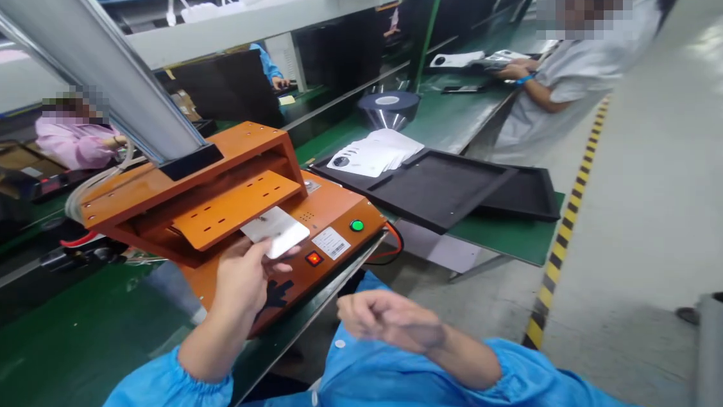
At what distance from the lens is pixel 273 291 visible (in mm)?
307

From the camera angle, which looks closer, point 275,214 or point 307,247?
point 275,214

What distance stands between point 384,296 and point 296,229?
157 mm

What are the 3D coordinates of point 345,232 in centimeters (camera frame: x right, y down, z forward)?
(-3.4, 7.3, 40.1)

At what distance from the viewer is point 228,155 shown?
0.236m

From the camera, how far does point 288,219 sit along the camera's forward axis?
29.6 centimetres

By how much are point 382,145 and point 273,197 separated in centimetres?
54.2

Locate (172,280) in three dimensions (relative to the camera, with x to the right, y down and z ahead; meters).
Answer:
(-0.409, 0.230, 0.359)

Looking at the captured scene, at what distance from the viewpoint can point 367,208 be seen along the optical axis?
44.0 cm

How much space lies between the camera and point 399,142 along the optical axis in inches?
27.83

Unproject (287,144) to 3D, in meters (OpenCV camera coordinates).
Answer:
(-0.112, -0.121, 0.299)

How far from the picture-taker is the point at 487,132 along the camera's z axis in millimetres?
1252

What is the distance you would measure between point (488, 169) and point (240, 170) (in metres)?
0.617

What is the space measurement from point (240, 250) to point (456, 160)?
65.0cm

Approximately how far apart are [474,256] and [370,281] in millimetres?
775

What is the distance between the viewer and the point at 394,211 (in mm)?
527

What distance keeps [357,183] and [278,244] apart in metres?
0.355

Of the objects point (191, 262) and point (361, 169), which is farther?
point (361, 169)

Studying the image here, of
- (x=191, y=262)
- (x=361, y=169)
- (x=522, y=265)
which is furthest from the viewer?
(x=522, y=265)

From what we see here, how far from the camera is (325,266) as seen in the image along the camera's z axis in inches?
14.66

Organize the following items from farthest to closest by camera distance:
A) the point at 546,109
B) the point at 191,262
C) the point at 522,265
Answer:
the point at 522,265 → the point at 546,109 → the point at 191,262

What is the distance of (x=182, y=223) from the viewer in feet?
0.680

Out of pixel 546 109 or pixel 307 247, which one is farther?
pixel 546 109
